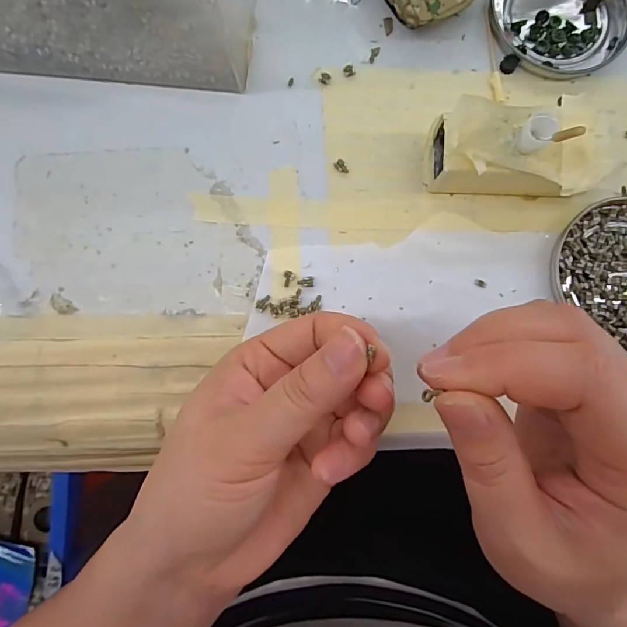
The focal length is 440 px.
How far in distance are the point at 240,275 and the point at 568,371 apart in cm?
16.1

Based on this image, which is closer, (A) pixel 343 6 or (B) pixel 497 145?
(B) pixel 497 145

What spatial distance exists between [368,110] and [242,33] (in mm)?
77

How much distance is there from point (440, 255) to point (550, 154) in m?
0.070

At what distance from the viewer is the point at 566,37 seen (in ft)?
0.738

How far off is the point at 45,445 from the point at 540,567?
217 mm

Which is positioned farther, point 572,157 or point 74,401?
point 74,401

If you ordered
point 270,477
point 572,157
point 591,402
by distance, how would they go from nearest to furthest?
1. point 591,402
2. point 270,477
3. point 572,157

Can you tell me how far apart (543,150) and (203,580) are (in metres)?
0.227

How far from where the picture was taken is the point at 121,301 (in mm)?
233

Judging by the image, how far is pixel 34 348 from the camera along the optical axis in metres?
0.230

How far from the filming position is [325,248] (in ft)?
0.752

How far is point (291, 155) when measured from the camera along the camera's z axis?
23.2cm

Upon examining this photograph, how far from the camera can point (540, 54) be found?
0.227 metres

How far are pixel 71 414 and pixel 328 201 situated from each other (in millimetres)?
163

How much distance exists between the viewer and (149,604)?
7.28 inches

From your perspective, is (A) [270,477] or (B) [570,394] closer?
(B) [570,394]

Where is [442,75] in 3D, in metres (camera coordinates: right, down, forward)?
(0.072, -0.134, 0.230)

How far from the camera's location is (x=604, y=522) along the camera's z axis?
5.14 inches

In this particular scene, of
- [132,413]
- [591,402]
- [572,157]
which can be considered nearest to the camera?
[591,402]

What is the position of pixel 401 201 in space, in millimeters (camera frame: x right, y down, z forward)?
(47, -60, 228)

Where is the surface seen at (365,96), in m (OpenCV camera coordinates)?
(0.029, -0.120, 0.231)

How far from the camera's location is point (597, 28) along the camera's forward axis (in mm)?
226
